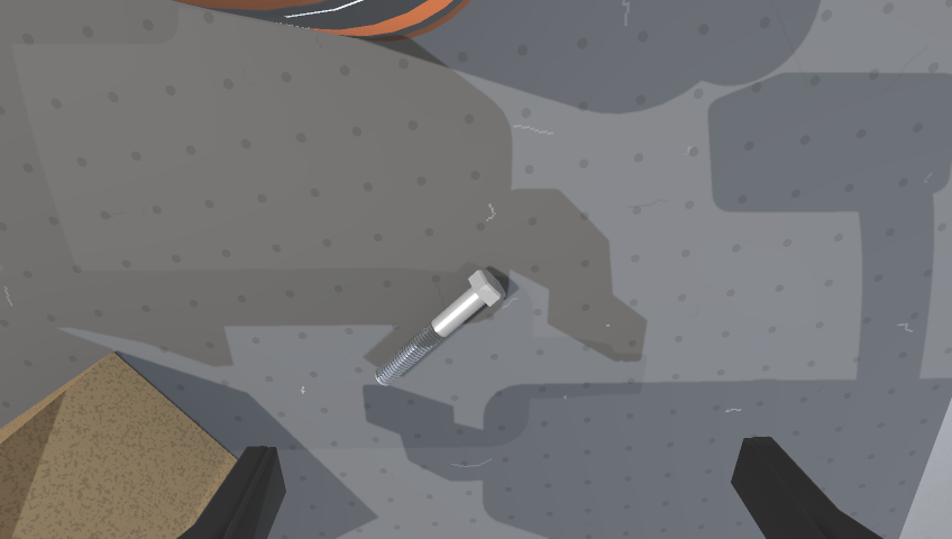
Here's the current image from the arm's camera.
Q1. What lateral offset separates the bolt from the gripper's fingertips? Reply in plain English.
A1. 1.7 cm left, more or less.

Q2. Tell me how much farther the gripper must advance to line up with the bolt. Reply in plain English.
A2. 2.6 cm ahead.

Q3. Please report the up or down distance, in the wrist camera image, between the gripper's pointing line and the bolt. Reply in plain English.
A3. A correction of 2.3 cm up.

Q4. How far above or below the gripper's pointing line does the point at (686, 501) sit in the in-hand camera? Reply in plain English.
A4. Should be 5.3 cm down.

